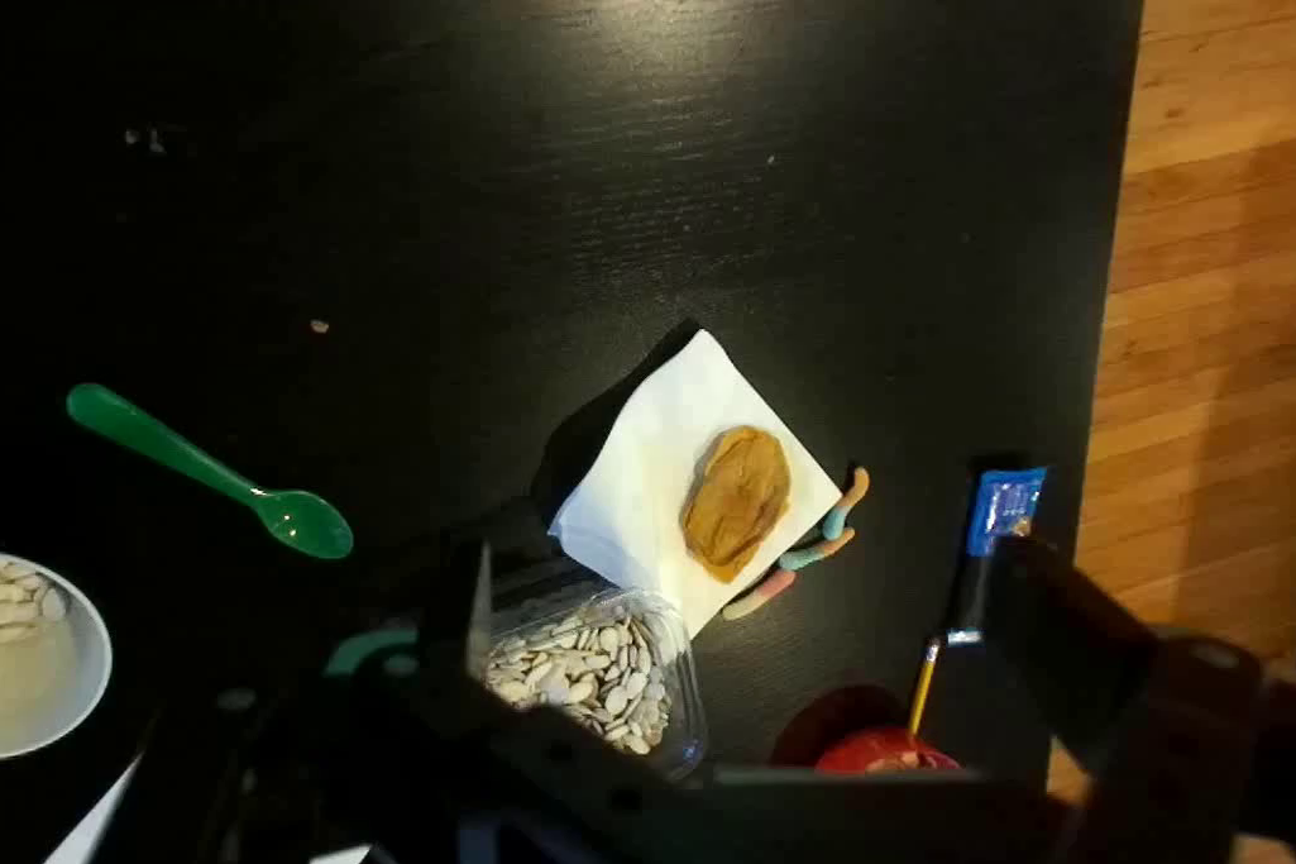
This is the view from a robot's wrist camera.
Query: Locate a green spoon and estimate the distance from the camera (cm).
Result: (195, 461), 48.7 centimeters
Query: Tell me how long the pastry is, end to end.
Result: 8.9 centimeters
